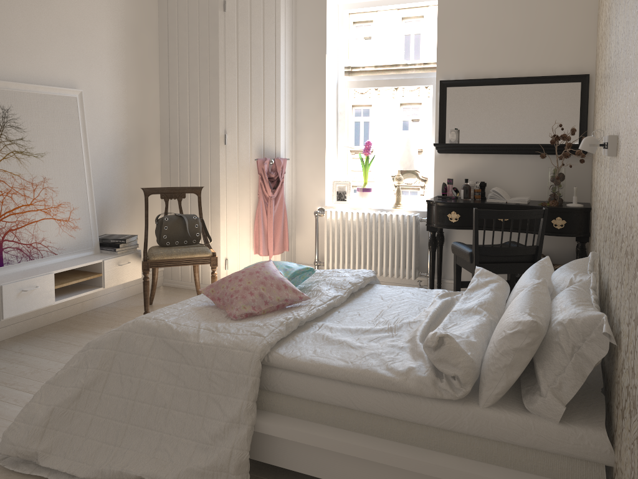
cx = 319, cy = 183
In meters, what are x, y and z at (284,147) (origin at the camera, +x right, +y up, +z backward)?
(-0.30, 0.31, -4.71)

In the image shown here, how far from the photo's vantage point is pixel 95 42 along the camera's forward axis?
4.03 m

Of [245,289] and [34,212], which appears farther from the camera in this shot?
[34,212]

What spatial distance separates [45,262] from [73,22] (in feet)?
5.47

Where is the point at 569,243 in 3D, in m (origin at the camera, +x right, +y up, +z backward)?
(1.83, -0.43, -4.02)

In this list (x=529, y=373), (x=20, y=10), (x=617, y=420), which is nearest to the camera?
(x=617, y=420)

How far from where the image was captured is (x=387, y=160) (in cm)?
449

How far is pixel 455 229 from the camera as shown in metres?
4.36

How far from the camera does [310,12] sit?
187 inches

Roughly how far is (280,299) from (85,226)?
2089mm

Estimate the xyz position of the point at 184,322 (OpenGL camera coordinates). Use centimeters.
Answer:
(-54, -56, -222)

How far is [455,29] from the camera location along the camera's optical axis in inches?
168

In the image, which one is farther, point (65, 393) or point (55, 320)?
point (55, 320)

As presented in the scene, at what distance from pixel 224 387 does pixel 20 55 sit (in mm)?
2681

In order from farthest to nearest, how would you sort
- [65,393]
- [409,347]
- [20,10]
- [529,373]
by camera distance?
[20,10], [65,393], [409,347], [529,373]

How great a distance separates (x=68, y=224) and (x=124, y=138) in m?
0.90

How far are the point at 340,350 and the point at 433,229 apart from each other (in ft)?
7.30

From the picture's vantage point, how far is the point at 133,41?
438 cm

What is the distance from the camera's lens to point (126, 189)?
4.37 m

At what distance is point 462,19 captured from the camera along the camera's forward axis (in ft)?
13.9

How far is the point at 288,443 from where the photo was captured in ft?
6.24

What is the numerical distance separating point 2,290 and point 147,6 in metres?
2.53

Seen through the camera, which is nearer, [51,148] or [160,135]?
[51,148]
